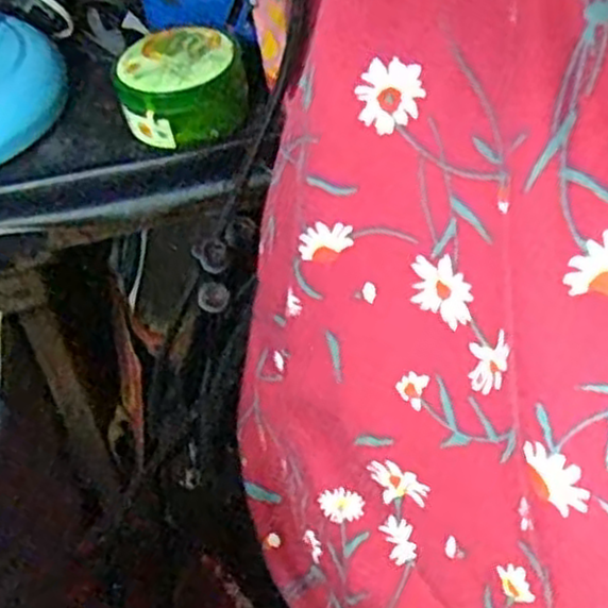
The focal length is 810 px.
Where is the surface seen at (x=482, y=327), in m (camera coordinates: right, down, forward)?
(0.047, 0.006, 0.212)

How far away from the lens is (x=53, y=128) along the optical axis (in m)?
0.705

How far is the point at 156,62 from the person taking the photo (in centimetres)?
65.2

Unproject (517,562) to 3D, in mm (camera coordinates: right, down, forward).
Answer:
(55, 67, 207)

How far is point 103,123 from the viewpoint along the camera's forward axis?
709mm

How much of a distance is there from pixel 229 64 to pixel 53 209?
181 mm

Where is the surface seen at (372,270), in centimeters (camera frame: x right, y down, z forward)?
(2.0, -1.0, 23.9)

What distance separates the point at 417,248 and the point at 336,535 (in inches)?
4.13

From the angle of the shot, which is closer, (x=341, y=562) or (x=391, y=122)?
(x=391, y=122)

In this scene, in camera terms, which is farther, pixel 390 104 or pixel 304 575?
pixel 304 575

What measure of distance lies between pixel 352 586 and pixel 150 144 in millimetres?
479

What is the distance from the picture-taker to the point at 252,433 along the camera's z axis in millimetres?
324

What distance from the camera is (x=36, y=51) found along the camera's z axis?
2.395 ft

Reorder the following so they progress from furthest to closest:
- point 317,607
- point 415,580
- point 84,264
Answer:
1. point 84,264
2. point 317,607
3. point 415,580

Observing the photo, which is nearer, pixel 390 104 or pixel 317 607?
pixel 390 104

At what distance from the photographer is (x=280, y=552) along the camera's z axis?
301mm

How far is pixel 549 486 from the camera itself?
0.181 meters

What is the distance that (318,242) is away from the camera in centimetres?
24.2

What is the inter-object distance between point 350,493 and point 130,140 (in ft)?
1.611

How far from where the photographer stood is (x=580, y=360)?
0.177 meters

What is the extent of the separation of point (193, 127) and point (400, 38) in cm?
46.6

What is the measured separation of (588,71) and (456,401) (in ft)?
0.313

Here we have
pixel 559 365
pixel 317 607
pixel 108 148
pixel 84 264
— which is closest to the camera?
pixel 559 365
